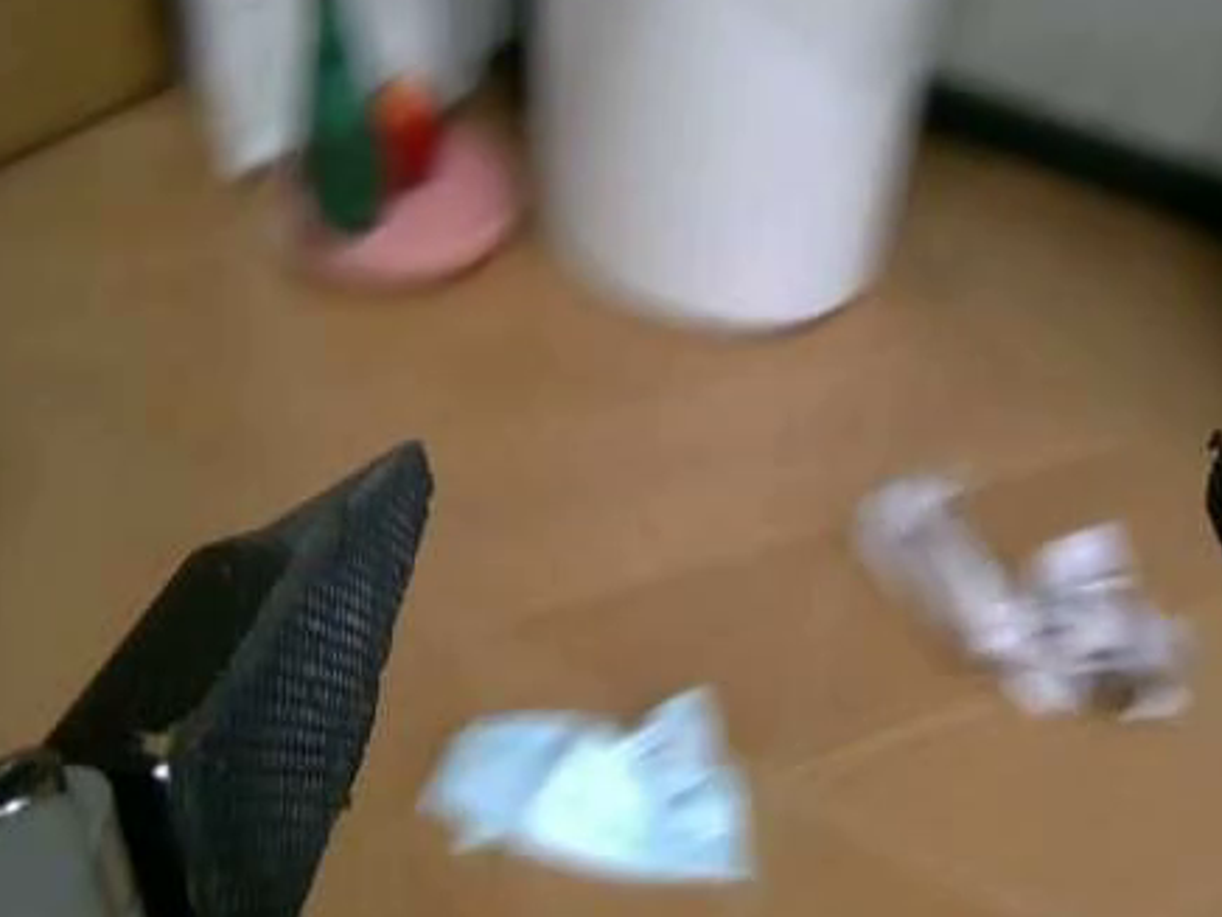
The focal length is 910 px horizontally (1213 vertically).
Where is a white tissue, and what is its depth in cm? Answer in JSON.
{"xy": [589, 792], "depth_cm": 50.0}
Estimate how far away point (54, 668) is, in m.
0.511
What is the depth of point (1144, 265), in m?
1.028
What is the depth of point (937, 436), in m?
0.768
